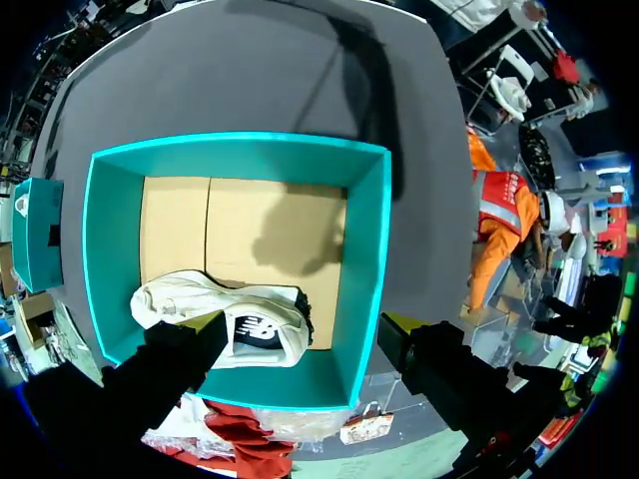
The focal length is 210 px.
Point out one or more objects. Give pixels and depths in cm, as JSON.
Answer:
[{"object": "beige shoe", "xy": [191, 297], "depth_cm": 23.7}]

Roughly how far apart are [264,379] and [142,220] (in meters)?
0.328

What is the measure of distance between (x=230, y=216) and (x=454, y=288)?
0.436m

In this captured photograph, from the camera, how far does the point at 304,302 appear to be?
30.9cm

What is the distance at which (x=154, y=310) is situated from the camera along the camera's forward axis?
0.220 metres

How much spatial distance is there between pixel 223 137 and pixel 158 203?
217mm

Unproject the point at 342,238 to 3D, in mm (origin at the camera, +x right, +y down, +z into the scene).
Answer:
(47, 1, 316)

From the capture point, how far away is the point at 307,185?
30.5 centimetres

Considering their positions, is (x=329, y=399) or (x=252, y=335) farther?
(x=252, y=335)

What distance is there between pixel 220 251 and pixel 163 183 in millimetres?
160

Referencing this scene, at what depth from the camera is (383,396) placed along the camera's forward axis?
3.304ft

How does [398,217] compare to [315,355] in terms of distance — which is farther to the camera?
[398,217]

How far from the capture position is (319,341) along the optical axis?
32.1 centimetres

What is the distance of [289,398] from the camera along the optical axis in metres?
0.199

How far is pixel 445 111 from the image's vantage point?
1.074 ft

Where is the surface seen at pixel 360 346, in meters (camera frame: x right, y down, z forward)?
(0.052, 0.115, 0.197)

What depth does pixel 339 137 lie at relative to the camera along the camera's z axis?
0.315m

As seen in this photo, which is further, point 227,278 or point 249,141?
point 227,278
